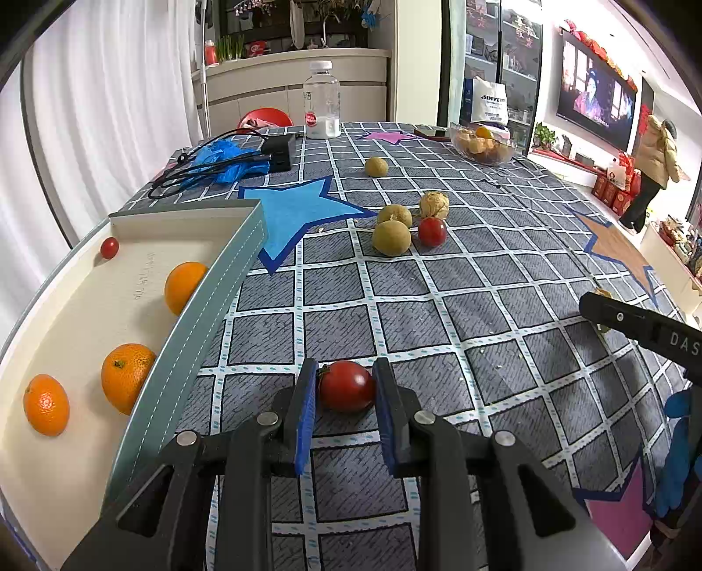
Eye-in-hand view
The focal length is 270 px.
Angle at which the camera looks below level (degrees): 44
